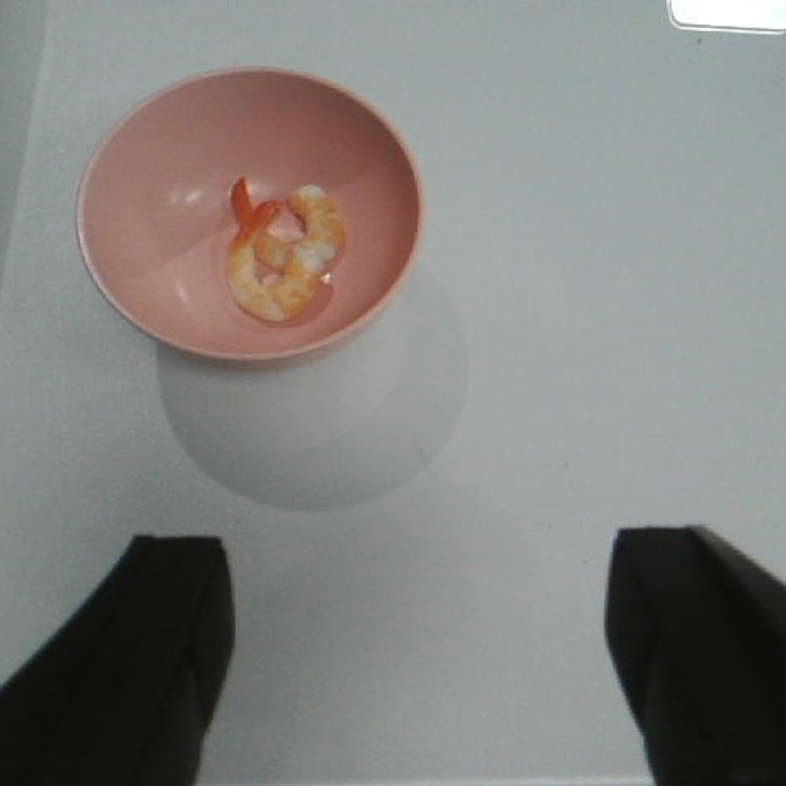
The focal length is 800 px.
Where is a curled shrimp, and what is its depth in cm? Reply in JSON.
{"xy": [272, 302], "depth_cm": 35.4}
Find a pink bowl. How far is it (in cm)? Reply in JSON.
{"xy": [269, 126], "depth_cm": 35.9}
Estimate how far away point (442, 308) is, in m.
0.374
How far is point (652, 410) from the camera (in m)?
0.362
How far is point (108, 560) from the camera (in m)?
0.322
